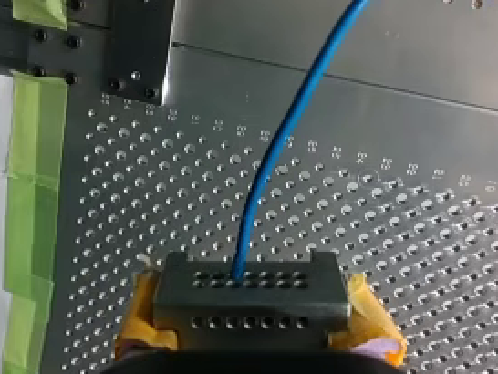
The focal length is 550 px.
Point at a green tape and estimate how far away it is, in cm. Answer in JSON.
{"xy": [41, 92], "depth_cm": 47.6}
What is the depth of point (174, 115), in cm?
45.9
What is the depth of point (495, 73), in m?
0.401
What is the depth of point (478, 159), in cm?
42.1
